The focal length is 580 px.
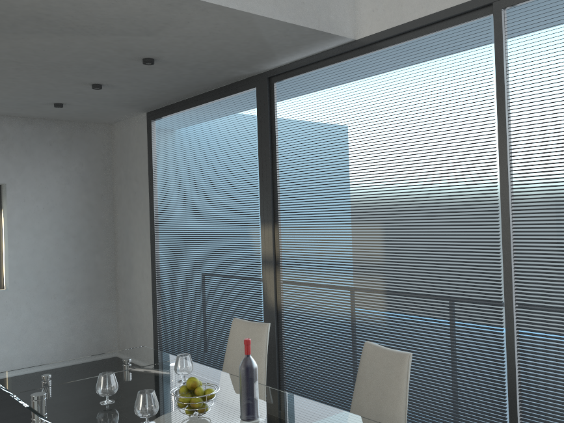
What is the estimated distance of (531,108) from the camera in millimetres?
2857

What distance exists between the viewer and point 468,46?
3150mm

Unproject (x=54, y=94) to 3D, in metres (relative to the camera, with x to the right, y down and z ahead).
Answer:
(-2.00, -1.03, 5.11)

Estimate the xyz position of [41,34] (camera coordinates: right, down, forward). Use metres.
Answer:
(-1.44, -1.06, 3.49)

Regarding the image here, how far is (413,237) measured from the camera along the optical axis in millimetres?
3437

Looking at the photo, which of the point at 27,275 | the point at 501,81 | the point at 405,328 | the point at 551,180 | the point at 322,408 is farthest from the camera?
the point at 27,275

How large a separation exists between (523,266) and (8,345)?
521 centimetres

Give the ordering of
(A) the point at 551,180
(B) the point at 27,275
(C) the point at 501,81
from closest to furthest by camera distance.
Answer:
1. (A) the point at 551,180
2. (C) the point at 501,81
3. (B) the point at 27,275

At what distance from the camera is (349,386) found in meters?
3.86

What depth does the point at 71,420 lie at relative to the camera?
8.00 feet

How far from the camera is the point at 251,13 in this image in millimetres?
3228

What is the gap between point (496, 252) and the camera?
302 centimetres

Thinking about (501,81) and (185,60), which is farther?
(185,60)

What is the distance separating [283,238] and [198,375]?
1.57 metres

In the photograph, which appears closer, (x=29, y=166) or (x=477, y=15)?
(x=477, y=15)

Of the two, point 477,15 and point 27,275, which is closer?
point 477,15

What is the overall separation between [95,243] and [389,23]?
174 inches

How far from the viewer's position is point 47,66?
4.20m

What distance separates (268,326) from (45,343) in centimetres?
394

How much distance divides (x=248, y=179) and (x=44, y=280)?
2.92 metres

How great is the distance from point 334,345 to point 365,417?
141cm

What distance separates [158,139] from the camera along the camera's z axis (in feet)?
19.4

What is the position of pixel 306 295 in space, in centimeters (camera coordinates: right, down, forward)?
(18, 61, 419)
